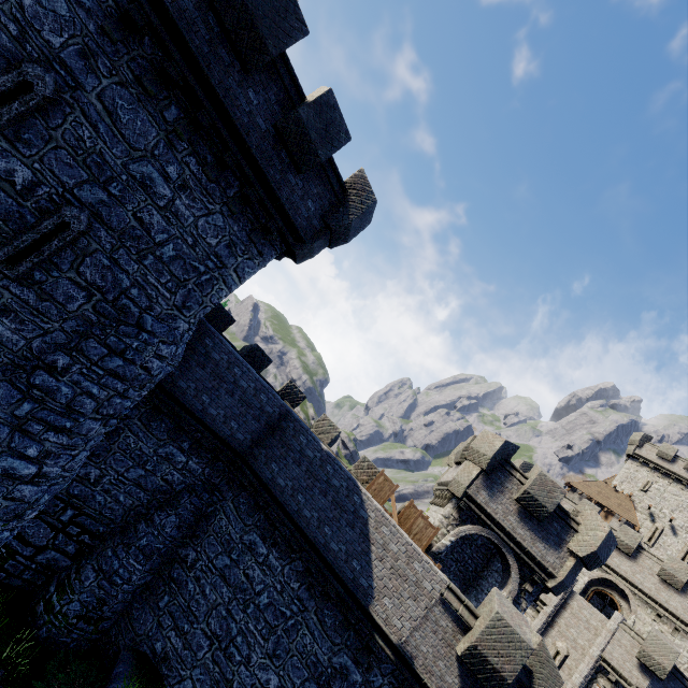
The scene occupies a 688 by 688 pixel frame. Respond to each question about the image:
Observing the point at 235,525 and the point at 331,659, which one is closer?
the point at 331,659

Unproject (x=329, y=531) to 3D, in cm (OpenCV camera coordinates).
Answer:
(-53, 683, 1252)

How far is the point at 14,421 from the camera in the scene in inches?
318

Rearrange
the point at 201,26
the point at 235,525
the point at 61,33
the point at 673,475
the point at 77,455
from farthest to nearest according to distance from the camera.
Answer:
1. the point at 673,475
2. the point at 235,525
3. the point at 77,455
4. the point at 201,26
5. the point at 61,33

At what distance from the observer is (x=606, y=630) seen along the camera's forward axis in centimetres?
2209

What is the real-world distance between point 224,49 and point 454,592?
55.1ft

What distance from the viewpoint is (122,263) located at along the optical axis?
8.69 meters

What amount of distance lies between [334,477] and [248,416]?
412 cm

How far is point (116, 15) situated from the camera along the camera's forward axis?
709cm

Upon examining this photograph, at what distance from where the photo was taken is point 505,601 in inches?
456

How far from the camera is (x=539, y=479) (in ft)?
52.1

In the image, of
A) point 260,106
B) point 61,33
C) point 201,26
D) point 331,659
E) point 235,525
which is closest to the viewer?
point 61,33

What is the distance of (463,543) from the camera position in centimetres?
1942

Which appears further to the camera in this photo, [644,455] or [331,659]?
[644,455]

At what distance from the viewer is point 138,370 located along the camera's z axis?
9.50 m

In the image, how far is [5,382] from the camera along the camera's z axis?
811 centimetres

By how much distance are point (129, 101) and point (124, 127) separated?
0.55 meters

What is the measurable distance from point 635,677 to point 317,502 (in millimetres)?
24205

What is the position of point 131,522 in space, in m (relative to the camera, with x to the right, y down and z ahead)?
(-7.94, 6.69, 12.87)

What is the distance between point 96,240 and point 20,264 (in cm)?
154

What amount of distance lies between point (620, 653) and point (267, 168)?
32.9 meters

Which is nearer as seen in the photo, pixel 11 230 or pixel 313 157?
pixel 11 230

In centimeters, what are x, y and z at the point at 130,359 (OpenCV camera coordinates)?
(-575, 42, 927)
